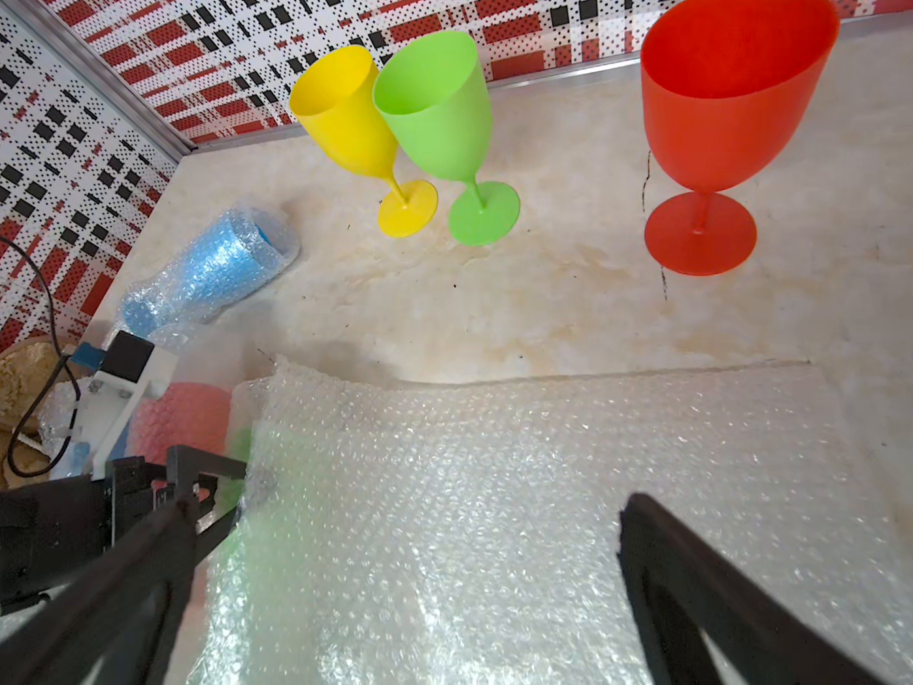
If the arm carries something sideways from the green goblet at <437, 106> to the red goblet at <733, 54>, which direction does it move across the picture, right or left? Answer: right
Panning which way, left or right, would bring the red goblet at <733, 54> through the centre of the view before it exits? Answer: right
